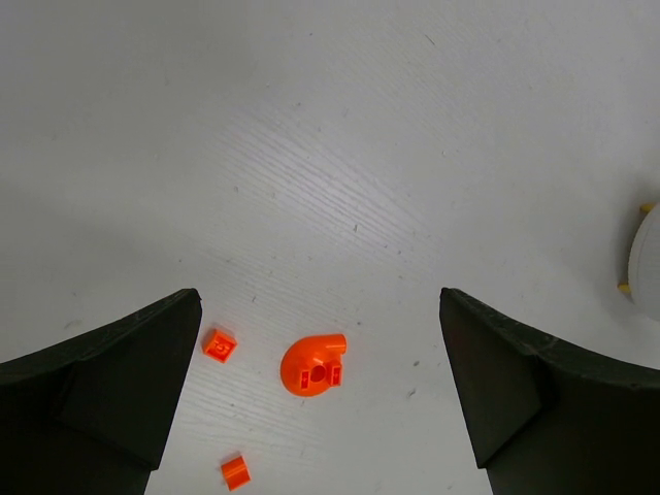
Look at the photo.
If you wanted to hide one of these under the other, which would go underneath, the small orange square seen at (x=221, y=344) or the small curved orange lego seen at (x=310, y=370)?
the small orange square
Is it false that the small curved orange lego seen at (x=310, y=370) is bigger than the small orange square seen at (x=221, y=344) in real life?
no
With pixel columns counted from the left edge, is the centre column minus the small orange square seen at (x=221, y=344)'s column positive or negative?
positive
